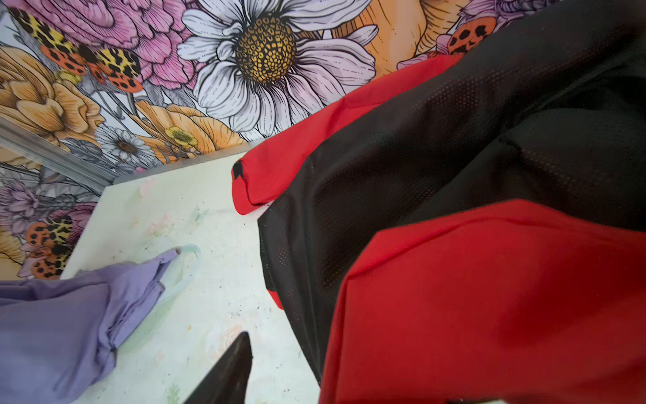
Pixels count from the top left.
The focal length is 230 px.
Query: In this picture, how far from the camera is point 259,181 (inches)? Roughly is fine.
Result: About 15 inches from the camera.
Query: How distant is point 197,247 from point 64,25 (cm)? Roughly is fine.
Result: Just about 35 centimetres.
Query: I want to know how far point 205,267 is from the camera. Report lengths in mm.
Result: 382 millimetres from the camera.
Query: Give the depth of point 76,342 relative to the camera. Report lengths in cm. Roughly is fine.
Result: Around 34 centimetres.
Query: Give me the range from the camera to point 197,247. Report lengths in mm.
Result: Looks like 408 millimetres.
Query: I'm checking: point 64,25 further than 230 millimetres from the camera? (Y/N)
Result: Y
